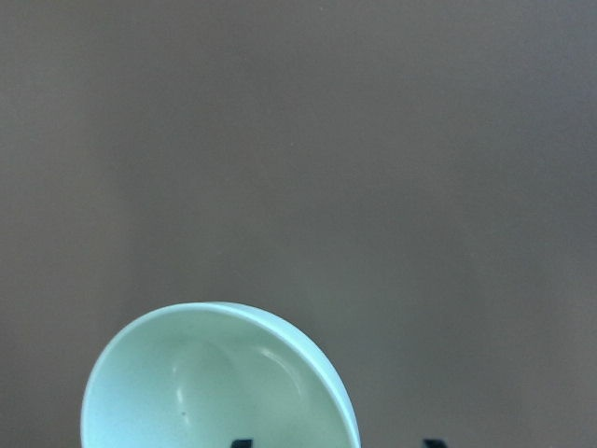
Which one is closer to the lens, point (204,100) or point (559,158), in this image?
Point (559,158)
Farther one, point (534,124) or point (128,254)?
Point (128,254)
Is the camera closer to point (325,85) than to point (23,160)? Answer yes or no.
Yes
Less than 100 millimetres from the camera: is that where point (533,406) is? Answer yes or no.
No
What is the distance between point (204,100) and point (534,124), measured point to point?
167 millimetres
